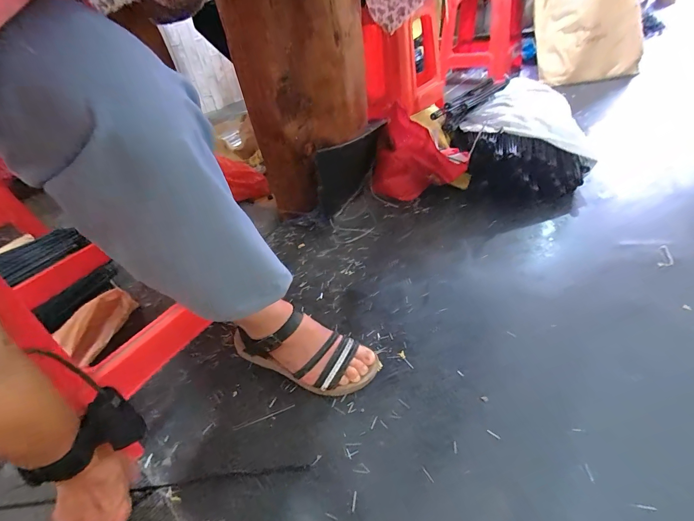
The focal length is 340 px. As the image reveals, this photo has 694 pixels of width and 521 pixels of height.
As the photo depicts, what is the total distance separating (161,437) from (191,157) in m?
0.484

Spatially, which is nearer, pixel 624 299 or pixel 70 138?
pixel 70 138

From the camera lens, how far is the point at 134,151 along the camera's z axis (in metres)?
0.201

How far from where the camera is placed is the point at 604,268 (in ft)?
2.475

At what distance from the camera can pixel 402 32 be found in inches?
42.80

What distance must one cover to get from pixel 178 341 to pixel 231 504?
230mm

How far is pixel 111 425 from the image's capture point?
1.216ft

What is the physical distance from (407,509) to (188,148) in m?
0.456

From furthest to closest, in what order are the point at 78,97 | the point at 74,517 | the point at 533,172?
1. the point at 533,172
2. the point at 74,517
3. the point at 78,97

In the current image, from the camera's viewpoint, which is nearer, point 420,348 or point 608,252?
point 420,348

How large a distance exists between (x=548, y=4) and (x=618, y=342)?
1670 millimetres

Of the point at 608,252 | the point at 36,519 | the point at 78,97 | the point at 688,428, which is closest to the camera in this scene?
the point at 78,97

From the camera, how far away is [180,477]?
1.556 ft

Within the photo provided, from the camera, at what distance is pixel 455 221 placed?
0.916 m

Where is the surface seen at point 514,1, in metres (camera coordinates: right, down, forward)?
(0.821, -1.265, 1.666)

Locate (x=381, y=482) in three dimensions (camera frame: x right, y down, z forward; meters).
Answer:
(0.045, 0.285, 0.438)

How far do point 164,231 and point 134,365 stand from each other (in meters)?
0.322

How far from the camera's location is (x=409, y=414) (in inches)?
19.79

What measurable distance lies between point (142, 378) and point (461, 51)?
2178 millimetres

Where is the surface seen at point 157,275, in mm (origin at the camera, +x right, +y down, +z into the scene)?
(-166, 13, 299)

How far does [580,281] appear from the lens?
747 mm

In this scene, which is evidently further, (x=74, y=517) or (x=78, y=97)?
(x=74, y=517)

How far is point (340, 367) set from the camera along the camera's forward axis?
52.5 cm
